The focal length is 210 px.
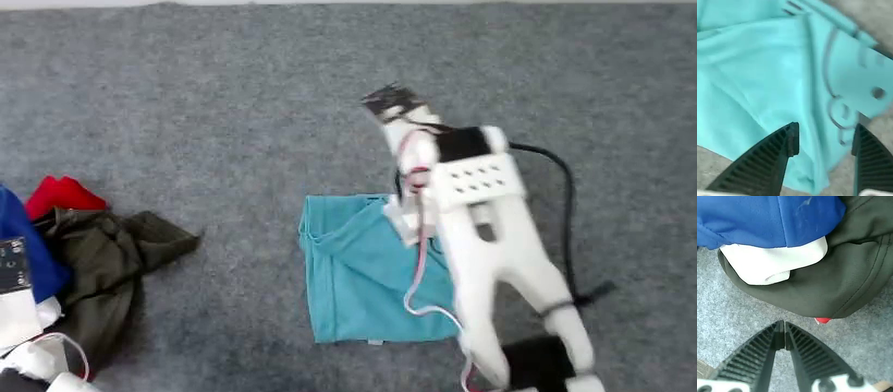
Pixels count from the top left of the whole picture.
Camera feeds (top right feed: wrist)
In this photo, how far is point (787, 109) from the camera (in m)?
0.191

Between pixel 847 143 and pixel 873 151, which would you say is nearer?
pixel 873 151

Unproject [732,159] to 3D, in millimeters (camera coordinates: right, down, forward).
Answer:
(-60, 59, 215)

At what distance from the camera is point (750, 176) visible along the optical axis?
0.090 metres

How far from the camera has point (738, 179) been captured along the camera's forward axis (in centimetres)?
8.7

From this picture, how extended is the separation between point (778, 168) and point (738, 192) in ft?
0.075

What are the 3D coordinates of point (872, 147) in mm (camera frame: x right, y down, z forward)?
(39, 25, 105)

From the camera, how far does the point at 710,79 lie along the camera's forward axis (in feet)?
0.608

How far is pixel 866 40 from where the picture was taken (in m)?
0.165

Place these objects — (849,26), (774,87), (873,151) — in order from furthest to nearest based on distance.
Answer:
(774,87)
(849,26)
(873,151)

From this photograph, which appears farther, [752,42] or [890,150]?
[890,150]

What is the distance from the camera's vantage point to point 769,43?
171 millimetres

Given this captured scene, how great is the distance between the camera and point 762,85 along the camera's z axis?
18.5 centimetres

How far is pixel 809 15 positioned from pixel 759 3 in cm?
3.8

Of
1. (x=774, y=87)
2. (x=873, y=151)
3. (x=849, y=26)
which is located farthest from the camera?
(x=774, y=87)

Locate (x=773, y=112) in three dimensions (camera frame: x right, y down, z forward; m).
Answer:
(-0.019, 0.013, 0.193)

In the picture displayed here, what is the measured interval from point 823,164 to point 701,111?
122mm

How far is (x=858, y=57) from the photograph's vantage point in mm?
169

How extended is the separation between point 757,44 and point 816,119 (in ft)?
0.266

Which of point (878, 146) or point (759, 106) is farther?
point (759, 106)

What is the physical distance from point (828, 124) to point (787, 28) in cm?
9.1

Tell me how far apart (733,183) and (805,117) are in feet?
0.362

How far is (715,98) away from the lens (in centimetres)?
19.2
